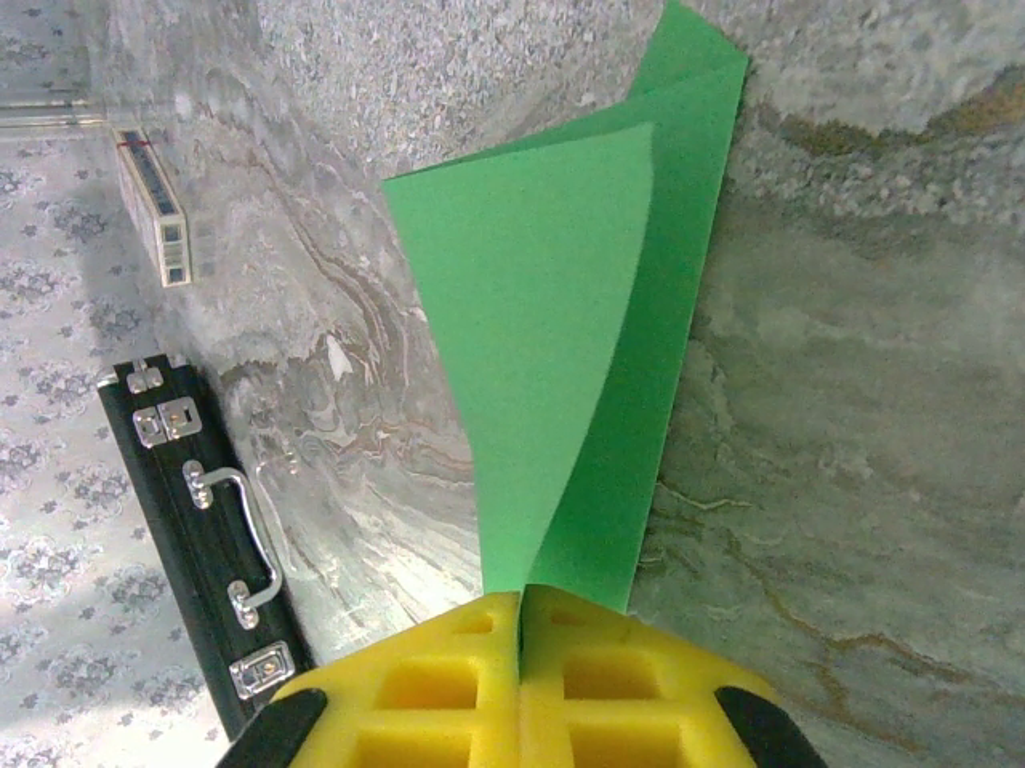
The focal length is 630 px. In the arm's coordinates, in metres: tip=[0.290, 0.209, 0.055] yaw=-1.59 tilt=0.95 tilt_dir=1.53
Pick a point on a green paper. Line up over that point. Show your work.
Green paper: at (556, 244)
Spot straight below the gripper: (696, 522)
Gap right in the image: about -0.032 m
Gap up in the image: about 0.047 m
Image right, in the arm's axes = (cos(yaw), sin(yaw)) = (cos(-1.59), sin(-1.59)) = (-0.019, -1.000)
Image up, in the arm's axes = (-sin(yaw), cos(yaw)) = (1.000, -0.019)
Move = gap right * image right + gap up * image up = -0.032 * (-0.019, -1.000) + 0.047 * (1.000, -0.019) = (0.048, 0.031) m
Goal = tip + move = (0.290, 0.209) + (0.048, 0.031) = (0.338, 0.240) m
Length of the move = sqrt(0.048^2 + 0.031^2) = 0.057 m
Lined up before the move (within 0.02 m)? 0.057 >= 0.02, so no
